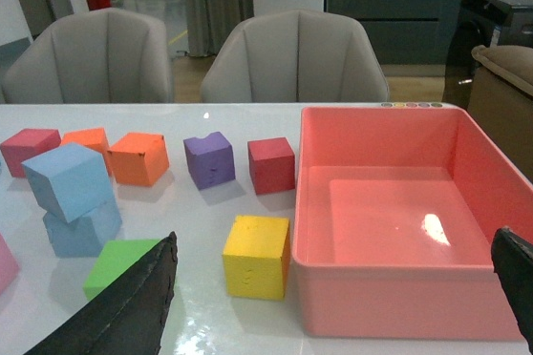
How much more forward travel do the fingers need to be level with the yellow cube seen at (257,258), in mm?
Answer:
195 mm
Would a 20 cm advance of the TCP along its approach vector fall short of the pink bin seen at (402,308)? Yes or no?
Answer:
no
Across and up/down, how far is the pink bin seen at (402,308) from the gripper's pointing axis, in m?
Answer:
right 0.092 m and down 0.213 m
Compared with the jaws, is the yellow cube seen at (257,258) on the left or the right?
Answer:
left
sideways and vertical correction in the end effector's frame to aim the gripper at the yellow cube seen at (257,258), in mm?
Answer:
left 38 mm and down 202 mm
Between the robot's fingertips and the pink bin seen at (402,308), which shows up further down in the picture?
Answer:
the pink bin seen at (402,308)
